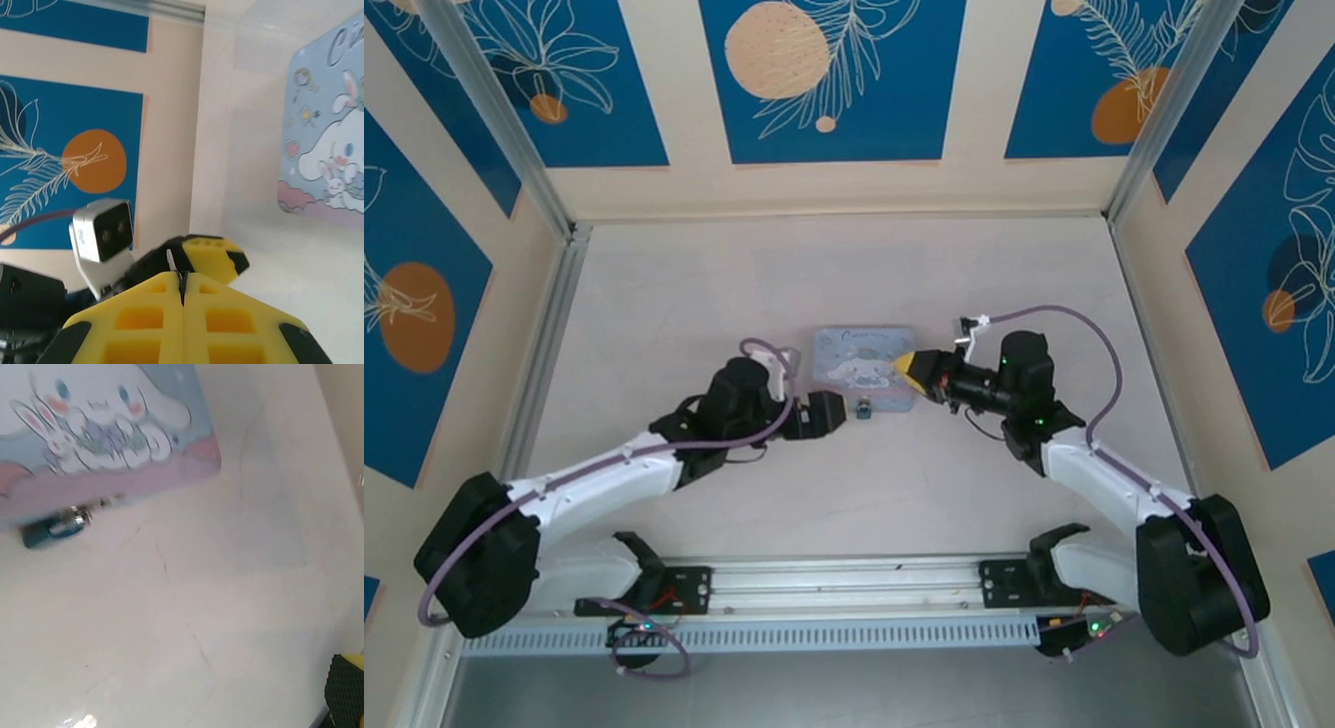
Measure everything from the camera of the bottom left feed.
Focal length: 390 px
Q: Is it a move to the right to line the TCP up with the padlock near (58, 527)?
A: No.
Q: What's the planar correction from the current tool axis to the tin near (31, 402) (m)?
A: Left: 0.045 m, up: 0.049 m.
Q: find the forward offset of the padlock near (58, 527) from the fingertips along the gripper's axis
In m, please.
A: 0.105 m.
